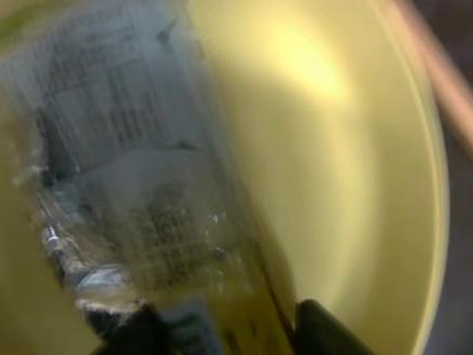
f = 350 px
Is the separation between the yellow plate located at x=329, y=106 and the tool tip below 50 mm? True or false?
False
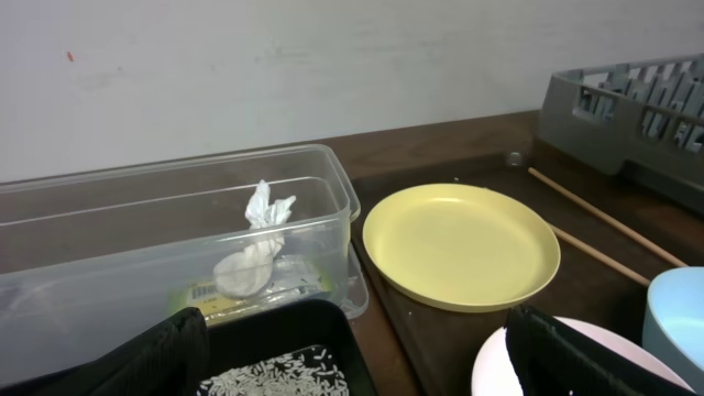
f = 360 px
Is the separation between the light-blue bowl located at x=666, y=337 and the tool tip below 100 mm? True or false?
False
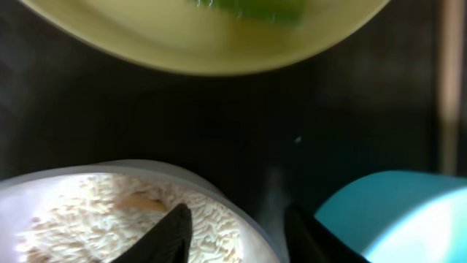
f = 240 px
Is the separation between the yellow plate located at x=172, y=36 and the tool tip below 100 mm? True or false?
True
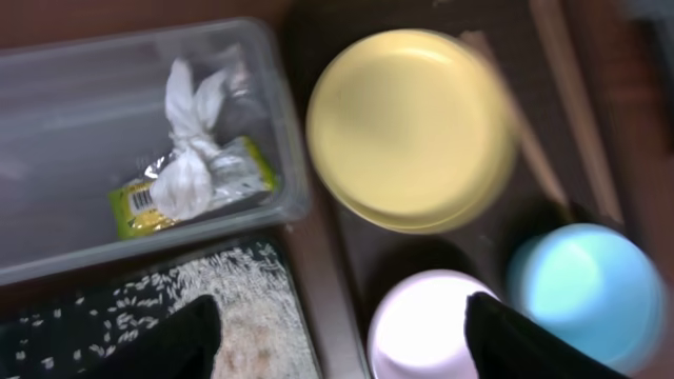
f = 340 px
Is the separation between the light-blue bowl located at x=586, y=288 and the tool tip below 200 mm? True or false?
False
